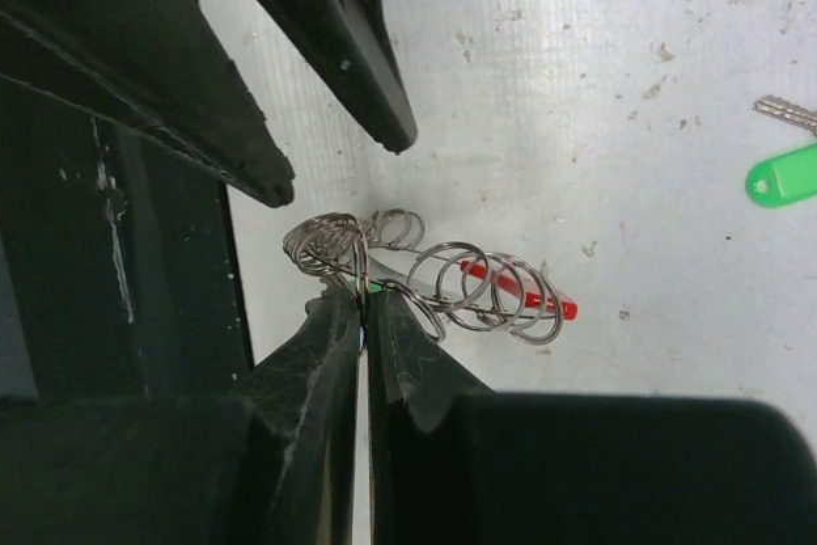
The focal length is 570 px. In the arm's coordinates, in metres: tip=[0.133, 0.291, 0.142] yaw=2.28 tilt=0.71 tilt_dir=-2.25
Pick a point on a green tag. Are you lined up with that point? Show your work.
Green tag: at (804, 172)
Spot straight below the gripper: (409, 217)
Error right in the picture ≈ 0.178 m
Error up in the picture ≈ 0.025 m
Picture right, in the arm's axes = (cos(yaw), sin(yaw)) = (cos(2.28), sin(2.28)) = (-0.651, 0.759)
Picture up, in the arm's axes = (-sin(yaw), cos(yaw)) = (-0.759, -0.651)
Move = error right * picture right + error up * picture up = 0.178 * (-0.651, 0.759) + 0.025 * (-0.759, -0.651) = (-0.135, 0.119) m
New position = tip + move = (0.133, 0.291) + (-0.135, 0.119) = (-0.002, 0.410) m
Distance to move = sqrt((-0.135)^2 + 0.119^2) = 0.180 m
Lined up (within 0.02 m)? 0.180 >= 0.02, so no
